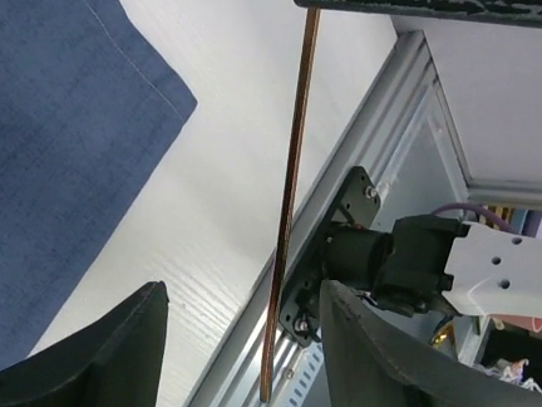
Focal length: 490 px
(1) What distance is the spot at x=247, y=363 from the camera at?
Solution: 45.2 cm
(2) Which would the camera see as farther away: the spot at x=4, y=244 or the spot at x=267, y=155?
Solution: the spot at x=267, y=155
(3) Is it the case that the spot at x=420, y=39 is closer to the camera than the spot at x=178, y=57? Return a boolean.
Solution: false
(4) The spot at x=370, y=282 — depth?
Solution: 46.9 cm
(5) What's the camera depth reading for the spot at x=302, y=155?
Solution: 49.0 cm
